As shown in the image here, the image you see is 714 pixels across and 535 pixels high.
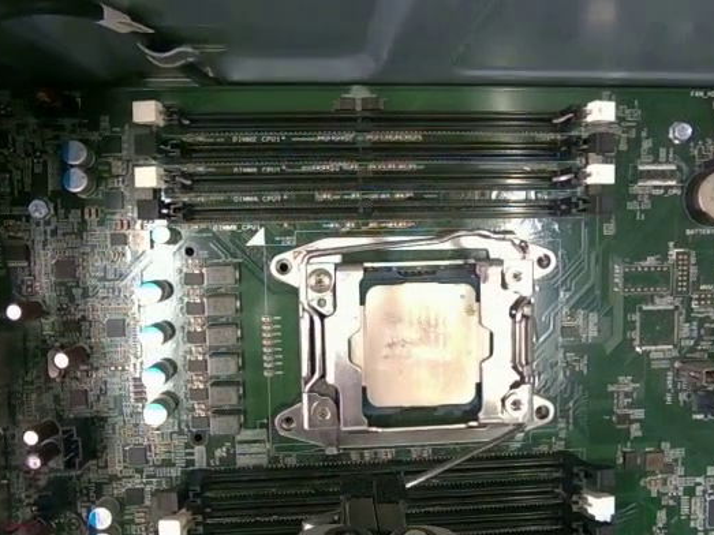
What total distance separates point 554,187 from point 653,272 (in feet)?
0.17

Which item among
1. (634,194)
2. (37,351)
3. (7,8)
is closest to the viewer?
(7,8)

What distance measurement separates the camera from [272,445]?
19.2 cm

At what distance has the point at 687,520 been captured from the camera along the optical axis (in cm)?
21.0

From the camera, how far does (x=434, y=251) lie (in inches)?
7.62

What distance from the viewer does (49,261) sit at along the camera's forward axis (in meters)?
0.18

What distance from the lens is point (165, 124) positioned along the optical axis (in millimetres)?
174

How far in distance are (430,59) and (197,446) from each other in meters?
0.15

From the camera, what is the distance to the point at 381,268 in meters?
0.19

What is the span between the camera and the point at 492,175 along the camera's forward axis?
0.641 ft

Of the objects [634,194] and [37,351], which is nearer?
[37,351]

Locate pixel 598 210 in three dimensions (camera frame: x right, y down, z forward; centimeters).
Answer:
(8.1, -1.9, 18.3)

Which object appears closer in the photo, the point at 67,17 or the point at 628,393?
the point at 67,17

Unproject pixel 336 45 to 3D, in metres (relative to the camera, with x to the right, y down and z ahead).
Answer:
(-0.006, -0.068, 0.169)

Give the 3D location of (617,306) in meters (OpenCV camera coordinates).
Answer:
(0.098, 0.015, 0.204)

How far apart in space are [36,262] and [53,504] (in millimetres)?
82

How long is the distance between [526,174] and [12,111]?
179 millimetres

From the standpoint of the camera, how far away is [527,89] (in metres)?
0.20

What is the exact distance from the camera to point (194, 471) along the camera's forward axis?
0.613 ft

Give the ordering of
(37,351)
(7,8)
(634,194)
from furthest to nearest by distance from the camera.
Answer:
(634,194)
(37,351)
(7,8)

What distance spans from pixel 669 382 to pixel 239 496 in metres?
0.17
